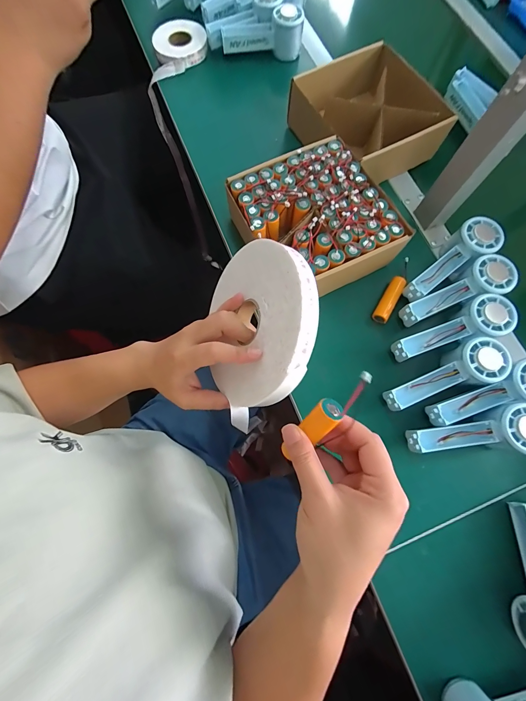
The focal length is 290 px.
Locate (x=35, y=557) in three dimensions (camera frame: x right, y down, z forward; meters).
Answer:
(-0.141, 0.128, 0.182)

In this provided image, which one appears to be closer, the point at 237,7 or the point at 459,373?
the point at 459,373

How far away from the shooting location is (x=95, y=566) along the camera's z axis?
0.207 meters

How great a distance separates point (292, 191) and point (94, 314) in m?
0.456

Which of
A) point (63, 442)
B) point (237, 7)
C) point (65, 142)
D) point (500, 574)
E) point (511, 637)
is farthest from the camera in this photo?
point (237, 7)

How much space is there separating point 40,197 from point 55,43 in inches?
8.23

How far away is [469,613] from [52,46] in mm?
820

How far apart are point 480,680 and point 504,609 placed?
3.10 inches

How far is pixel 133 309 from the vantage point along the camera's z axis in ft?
2.067

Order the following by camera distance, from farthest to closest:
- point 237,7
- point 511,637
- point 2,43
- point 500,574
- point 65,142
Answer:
point 237,7, point 65,142, point 500,574, point 511,637, point 2,43

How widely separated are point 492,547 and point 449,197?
47.3 centimetres

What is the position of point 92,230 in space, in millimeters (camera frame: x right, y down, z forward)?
(-315, -222, 543)

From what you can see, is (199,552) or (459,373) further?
(459,373)

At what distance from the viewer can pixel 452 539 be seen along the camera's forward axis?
0.417m

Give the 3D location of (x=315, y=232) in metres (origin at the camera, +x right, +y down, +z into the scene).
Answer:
(0.067, -0.150, 0.376)

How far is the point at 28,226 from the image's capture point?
1.539ft

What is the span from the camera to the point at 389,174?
48.0cm

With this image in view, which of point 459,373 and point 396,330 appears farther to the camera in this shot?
point 396,330

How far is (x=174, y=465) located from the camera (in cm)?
40.2

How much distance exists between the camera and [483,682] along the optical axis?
0.324 m

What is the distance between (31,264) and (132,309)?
187 mm

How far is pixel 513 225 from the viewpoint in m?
0.646

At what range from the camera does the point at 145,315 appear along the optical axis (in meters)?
0.651
